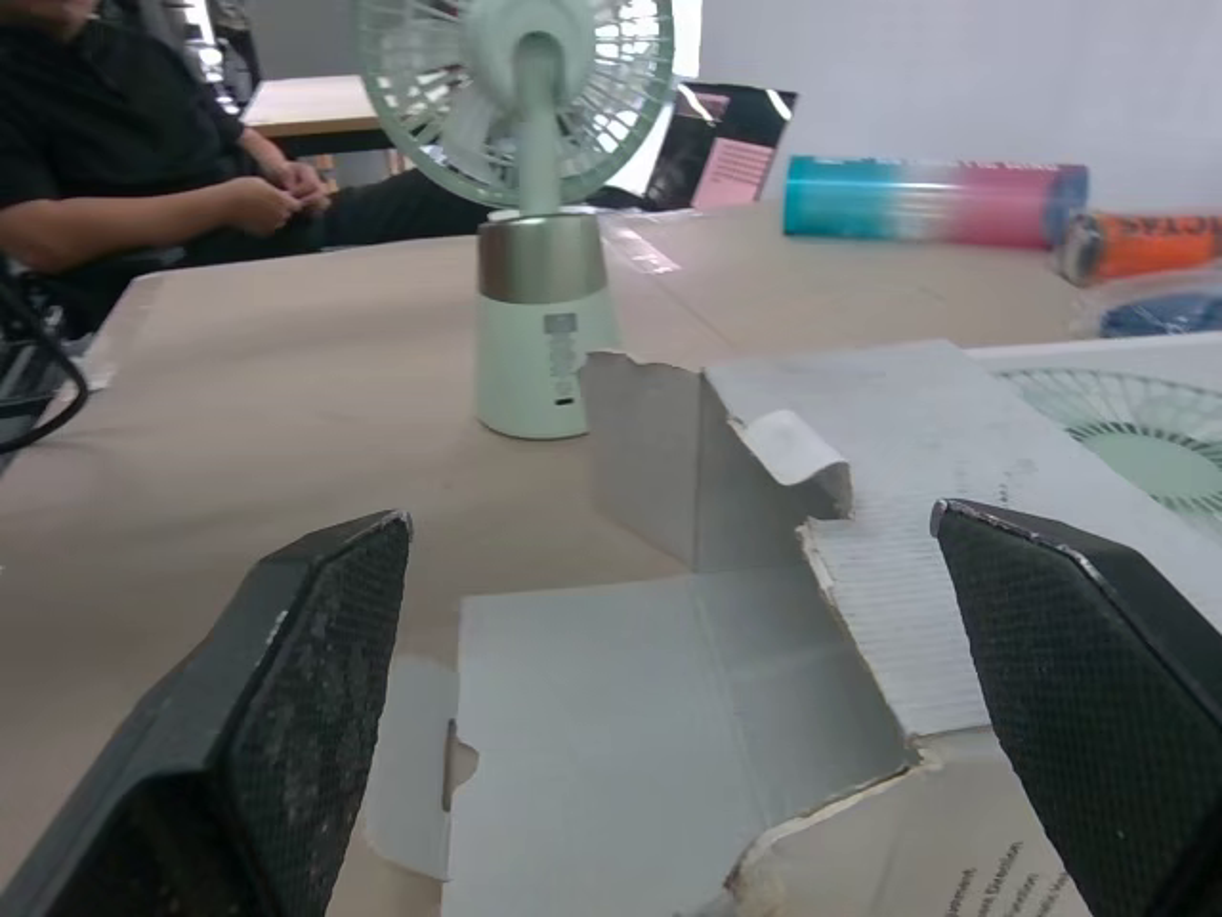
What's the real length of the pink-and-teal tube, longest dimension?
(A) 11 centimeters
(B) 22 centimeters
B
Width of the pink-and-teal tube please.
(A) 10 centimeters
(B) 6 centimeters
B
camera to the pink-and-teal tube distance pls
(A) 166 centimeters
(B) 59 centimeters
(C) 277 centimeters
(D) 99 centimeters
B
